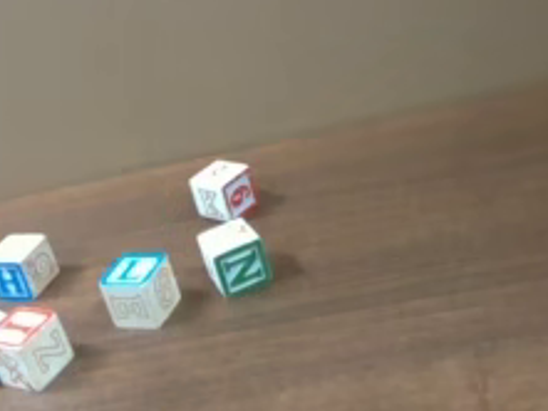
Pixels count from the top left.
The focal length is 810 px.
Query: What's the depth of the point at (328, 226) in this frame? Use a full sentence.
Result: The camera sees the point at (328, 226) at a depth of 50.6 cm.
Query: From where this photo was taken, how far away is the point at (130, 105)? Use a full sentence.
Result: Along the camera's viewing axis, the point at (130, 105) is 63.7 cm out.
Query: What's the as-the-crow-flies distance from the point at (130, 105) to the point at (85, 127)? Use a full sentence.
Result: The distance separating the point at (130, 105) and the point at (85, 127) is roughly 4.1 cm.
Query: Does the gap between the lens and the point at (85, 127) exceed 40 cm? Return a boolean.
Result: true
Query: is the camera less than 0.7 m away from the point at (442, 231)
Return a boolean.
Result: true
